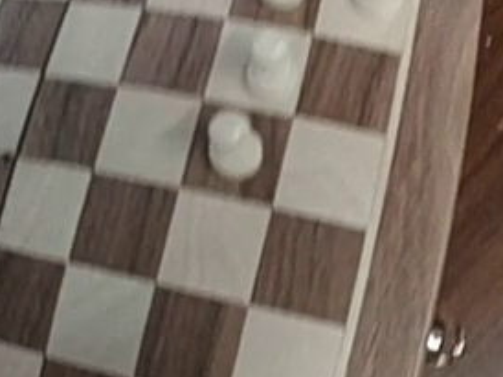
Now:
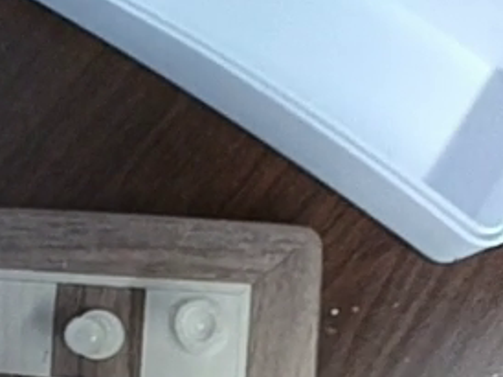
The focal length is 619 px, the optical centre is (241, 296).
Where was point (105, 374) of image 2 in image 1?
[281, 22]
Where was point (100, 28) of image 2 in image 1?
out of view
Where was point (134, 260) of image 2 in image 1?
out of view
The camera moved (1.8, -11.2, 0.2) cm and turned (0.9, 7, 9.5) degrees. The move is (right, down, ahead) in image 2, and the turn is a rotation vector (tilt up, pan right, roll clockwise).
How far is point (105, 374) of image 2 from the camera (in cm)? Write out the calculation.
In image 1: (281, 22)
Lens distortion: too large to triangulate
Depth by eye: about 19.2 cm
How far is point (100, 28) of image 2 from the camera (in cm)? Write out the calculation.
In image 1: out of view, so can't triangulate
Depth by eye: about 21.8 cm
